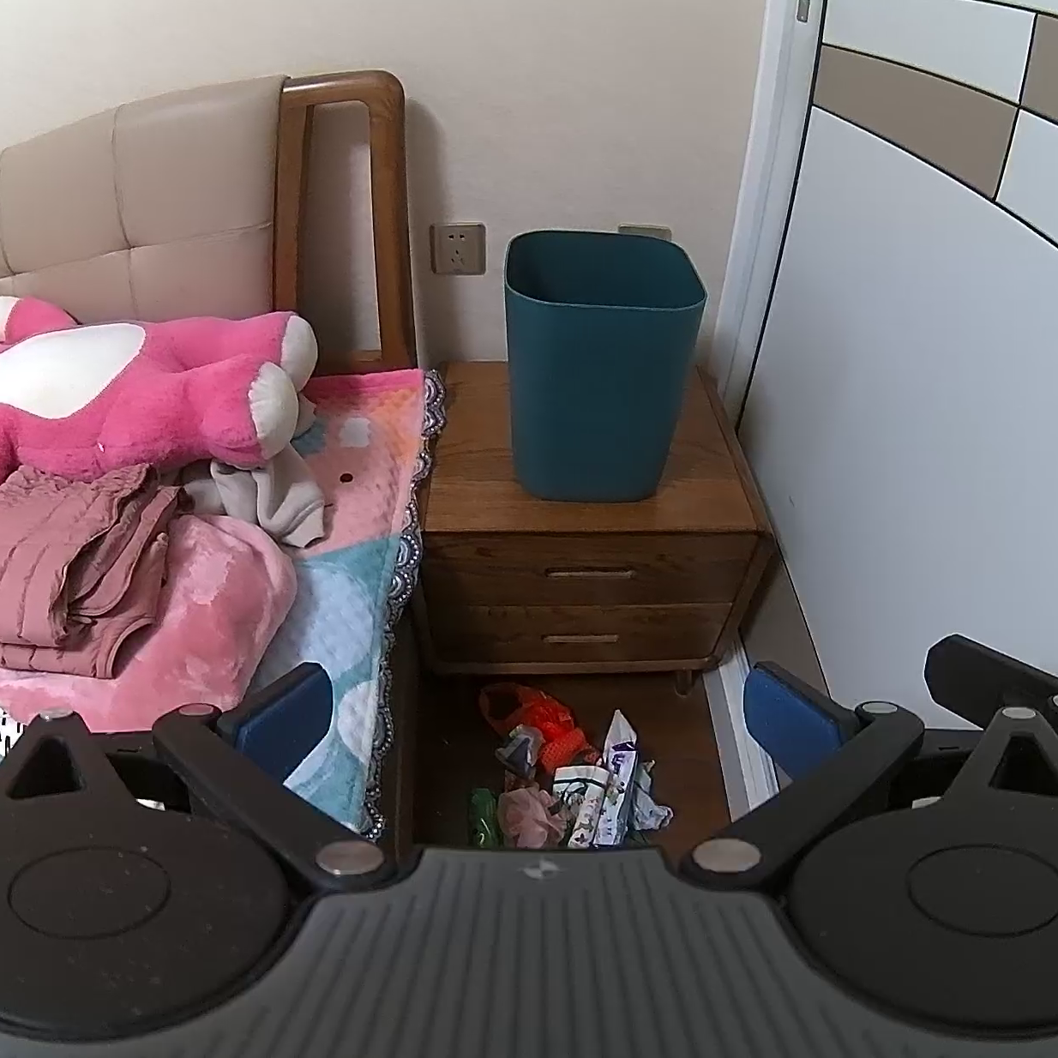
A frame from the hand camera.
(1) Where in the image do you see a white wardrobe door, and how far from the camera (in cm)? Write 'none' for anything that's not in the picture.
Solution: (x=976, y=373), 48.4 cm
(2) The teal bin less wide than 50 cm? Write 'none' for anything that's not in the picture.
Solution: Yes.
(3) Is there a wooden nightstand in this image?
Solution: Yes.
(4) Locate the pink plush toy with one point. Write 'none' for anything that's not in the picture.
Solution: (x=110, y=394)
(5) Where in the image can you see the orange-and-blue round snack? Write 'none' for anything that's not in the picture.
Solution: none
